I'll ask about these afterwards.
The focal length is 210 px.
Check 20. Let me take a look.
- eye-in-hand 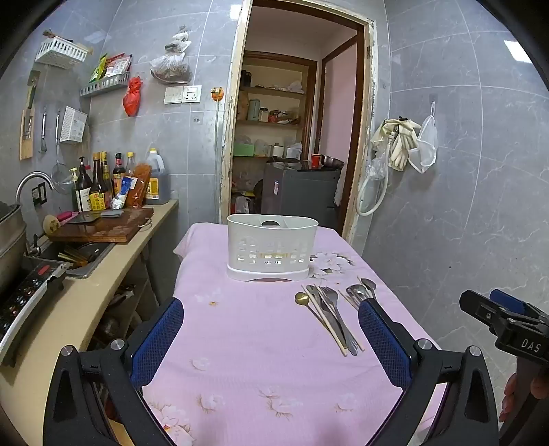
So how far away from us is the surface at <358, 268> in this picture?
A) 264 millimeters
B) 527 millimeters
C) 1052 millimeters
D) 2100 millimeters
B
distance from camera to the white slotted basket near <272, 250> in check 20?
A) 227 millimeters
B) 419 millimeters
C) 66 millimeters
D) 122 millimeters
B
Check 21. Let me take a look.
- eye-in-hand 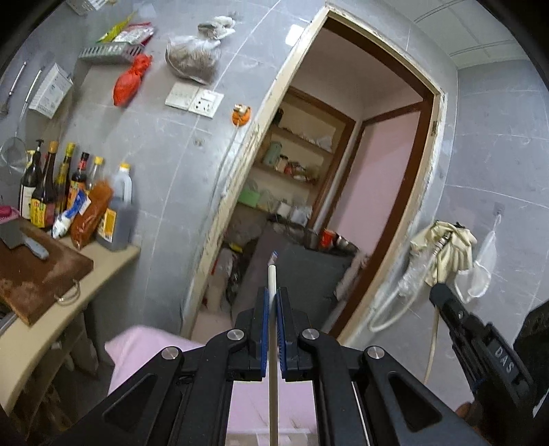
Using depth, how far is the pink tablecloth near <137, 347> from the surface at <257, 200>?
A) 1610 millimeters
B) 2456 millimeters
A
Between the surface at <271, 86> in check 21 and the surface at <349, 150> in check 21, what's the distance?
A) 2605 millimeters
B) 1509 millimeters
B
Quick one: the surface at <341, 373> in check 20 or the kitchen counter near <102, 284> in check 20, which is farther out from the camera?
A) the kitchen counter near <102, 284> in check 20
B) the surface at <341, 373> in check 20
A
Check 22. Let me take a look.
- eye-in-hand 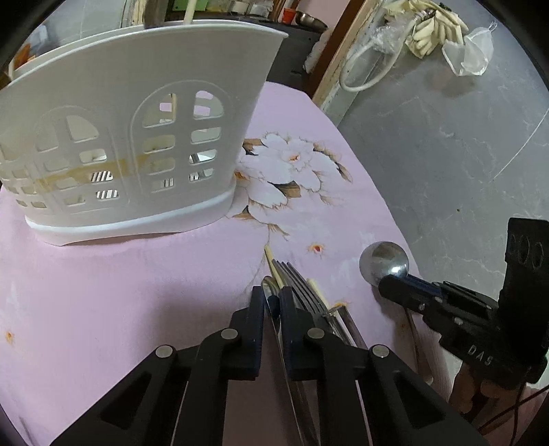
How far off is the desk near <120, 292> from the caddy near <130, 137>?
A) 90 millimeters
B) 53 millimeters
A
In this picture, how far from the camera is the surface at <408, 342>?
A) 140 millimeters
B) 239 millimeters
A
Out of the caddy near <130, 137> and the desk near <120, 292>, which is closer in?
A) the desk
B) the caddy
B
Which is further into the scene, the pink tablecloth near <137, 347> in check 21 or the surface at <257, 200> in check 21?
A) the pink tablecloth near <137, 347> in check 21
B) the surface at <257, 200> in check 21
B
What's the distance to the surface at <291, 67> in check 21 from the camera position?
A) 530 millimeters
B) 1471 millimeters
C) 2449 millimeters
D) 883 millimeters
A
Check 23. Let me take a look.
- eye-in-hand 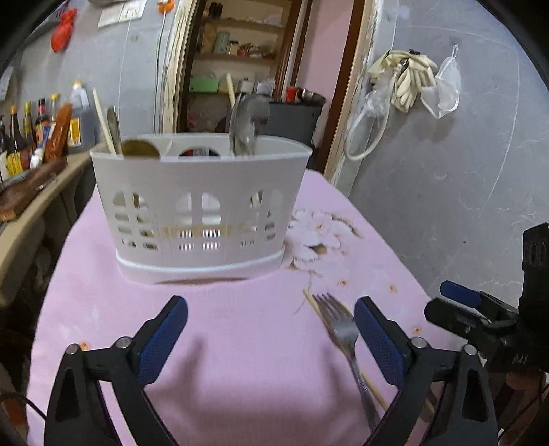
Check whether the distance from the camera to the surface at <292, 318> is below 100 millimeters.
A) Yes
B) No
B
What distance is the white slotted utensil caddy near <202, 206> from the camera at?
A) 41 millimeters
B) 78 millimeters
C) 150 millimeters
C
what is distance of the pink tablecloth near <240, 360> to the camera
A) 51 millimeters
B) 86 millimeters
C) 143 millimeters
C
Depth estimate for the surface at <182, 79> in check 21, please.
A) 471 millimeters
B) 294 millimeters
A
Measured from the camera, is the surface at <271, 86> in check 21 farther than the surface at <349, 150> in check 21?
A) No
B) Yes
A
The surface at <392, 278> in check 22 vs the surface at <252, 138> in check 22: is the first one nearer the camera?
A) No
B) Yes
B
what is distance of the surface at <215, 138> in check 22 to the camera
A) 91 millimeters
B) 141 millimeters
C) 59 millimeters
A
